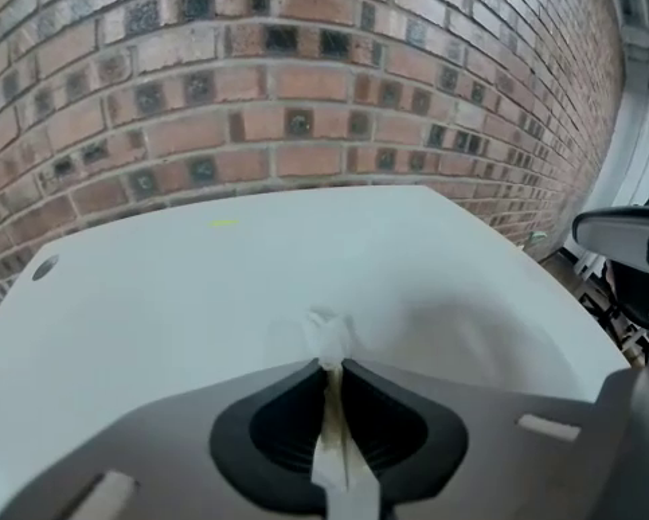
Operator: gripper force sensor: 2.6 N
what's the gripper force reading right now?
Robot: The gripper force sensor reads 2.6 N.
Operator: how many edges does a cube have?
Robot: 12 edges
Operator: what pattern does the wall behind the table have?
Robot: rows of reddish bricks with some dark ones mixed in
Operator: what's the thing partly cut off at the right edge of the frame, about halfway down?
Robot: It looks like part of a chair, with a grey piece above a black one.
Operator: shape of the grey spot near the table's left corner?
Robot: round, looks oval from here
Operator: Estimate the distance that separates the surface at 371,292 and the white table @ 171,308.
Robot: Approximately 171 mm.
